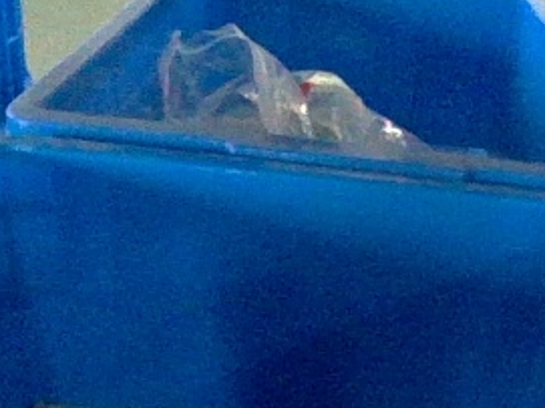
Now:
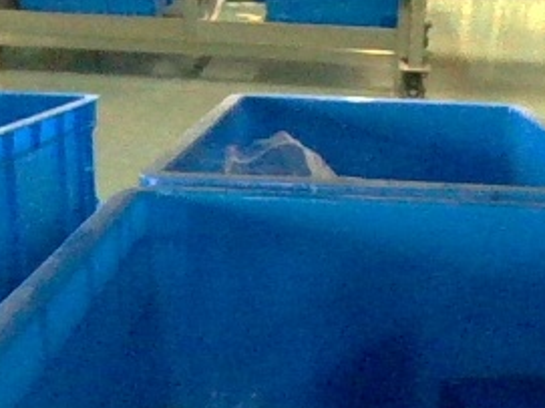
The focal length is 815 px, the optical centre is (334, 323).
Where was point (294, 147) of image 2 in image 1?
[244, 44]
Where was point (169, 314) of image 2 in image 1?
[44, 296]
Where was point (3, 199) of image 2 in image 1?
out of view
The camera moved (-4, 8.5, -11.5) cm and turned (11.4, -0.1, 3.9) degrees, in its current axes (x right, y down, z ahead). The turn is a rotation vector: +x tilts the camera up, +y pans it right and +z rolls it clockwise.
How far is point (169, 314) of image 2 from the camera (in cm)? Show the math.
In image 1: (44, 296)
Lens distortion: small
Corrected for the turn = (44, 296) rotated by (-11.4, 0.1, -3.9) degrees = (45, 479)
Shift in y = 479 - 314 = 165 px
Pixels from centre = 479 - 323 = 156 px
Depth = (focal length * move down - pixels from centre * move ahead) / shift = (815 * 8.5 - 156 * (-11.5)) / 165 = (6927.5 - (-1794)) / 165 = 8721.5 / 165 = 52.9 cm
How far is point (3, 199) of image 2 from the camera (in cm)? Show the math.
In image 1: out of view, so can't triangulate
Depth by eye ~ 69.9 cm
